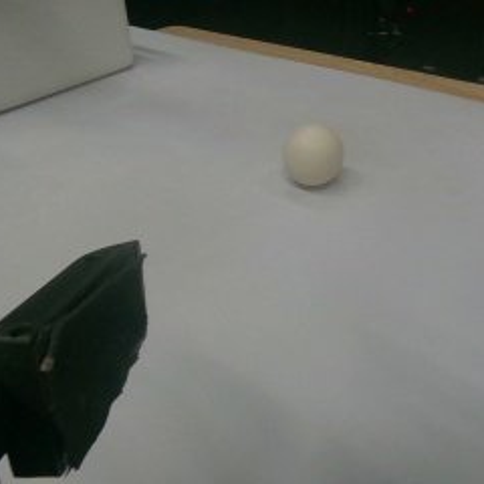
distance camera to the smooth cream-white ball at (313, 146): 27 centimeters
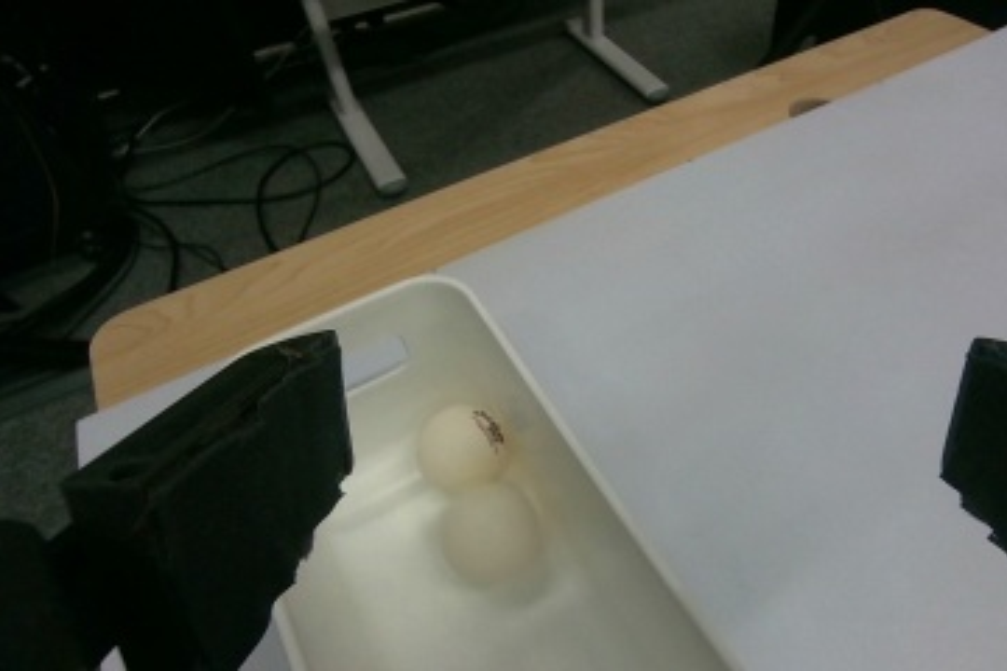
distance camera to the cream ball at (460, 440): 25 centimeters
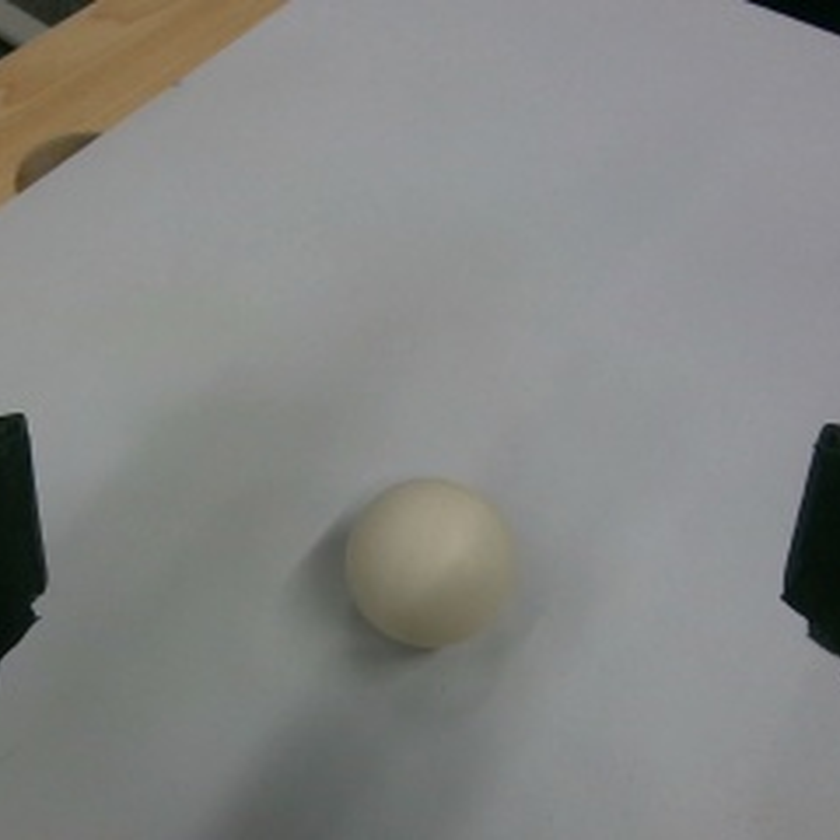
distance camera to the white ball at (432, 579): 17 centimeters
